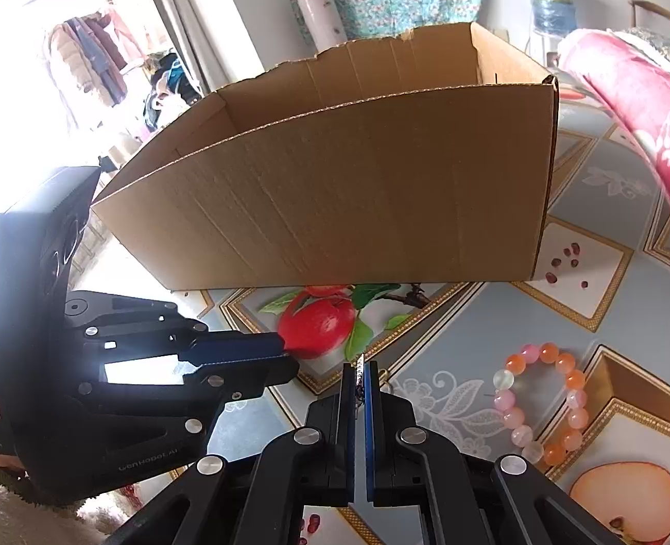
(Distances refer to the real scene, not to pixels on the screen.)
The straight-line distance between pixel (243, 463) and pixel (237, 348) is 4 inches.
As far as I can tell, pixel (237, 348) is 6 inches from the camera.
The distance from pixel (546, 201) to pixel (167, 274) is 11 inches.
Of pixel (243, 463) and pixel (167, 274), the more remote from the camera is pixel (167, 274).
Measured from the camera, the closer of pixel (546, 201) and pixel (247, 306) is pixel (546, 201).
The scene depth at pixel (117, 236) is 8 inches.
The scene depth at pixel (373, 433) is 3 inches.
